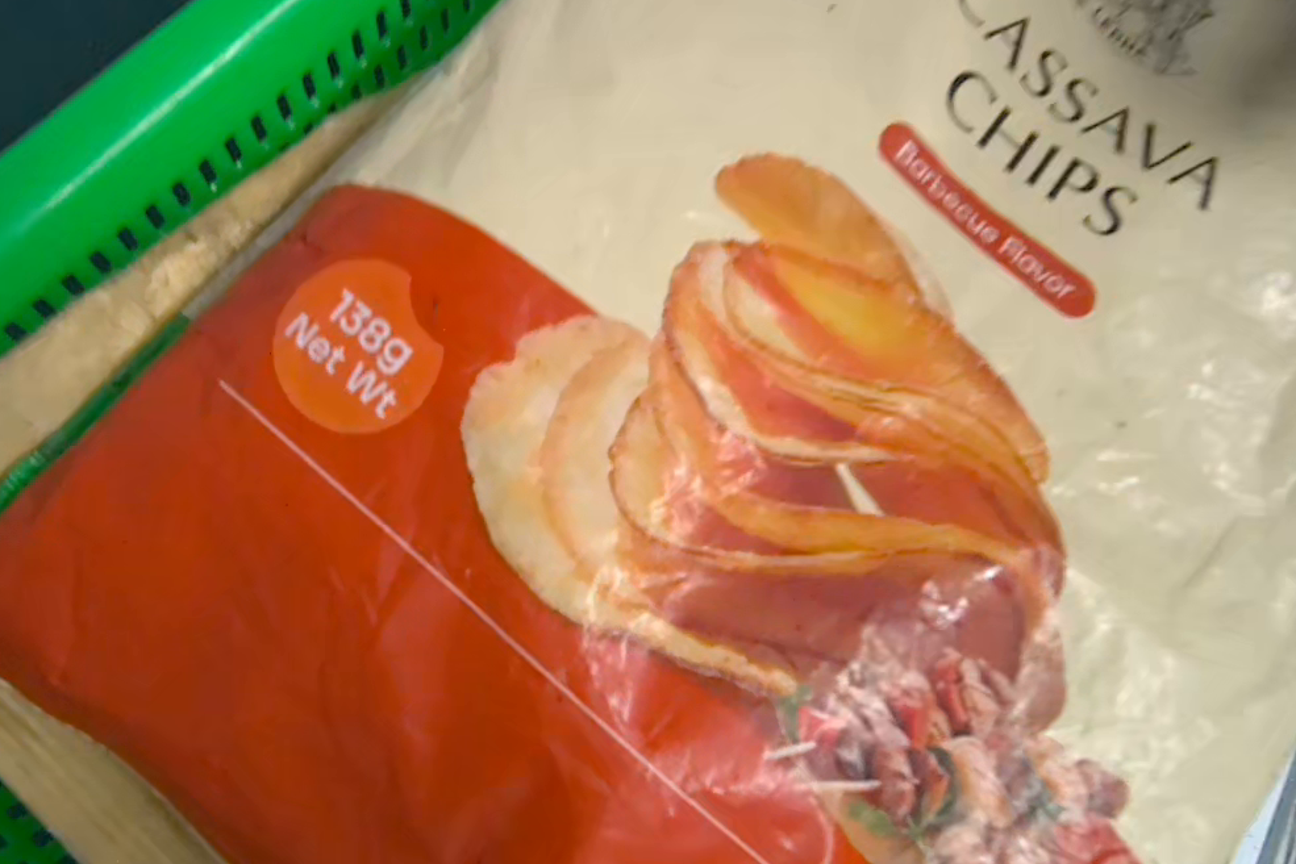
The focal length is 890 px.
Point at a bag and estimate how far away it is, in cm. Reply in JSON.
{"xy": [715, 574], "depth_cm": 14.5}
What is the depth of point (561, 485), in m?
0.141
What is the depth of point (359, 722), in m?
0.134
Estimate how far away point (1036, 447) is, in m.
0.164
